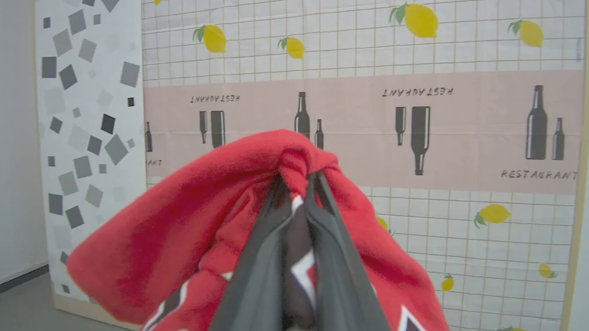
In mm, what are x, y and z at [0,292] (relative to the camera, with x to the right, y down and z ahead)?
(-1427, 620, 1233)

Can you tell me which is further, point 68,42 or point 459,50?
point 68,42

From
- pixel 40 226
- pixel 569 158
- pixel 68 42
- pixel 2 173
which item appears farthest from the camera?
pixel 40 226

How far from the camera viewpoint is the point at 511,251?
2.309 feet

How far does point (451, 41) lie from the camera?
2.266 ft

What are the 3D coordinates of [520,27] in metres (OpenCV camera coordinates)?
(0.561, -0.344, 0.653)

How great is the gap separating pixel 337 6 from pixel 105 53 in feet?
2.618

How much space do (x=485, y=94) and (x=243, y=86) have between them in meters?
0.657

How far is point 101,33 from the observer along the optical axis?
2.957ft

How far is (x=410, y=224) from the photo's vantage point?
0.756m

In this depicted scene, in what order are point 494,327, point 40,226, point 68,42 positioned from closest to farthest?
point 494,327, point 68,42, point 40,226

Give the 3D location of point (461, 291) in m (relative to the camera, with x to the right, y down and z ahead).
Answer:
(0.450, 0.339, 0.743)

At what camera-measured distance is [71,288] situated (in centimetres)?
108.1

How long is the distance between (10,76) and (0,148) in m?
0.342

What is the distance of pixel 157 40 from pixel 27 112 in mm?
973

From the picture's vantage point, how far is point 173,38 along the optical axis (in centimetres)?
84.5

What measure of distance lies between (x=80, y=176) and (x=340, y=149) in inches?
38.04

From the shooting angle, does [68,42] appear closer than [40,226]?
Yes

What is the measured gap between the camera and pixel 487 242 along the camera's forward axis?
0.716 m

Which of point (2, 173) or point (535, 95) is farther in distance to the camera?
point (2, 173)

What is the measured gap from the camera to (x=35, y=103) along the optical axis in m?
0.995

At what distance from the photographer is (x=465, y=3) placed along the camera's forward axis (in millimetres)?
672

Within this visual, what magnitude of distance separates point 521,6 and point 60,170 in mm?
1569
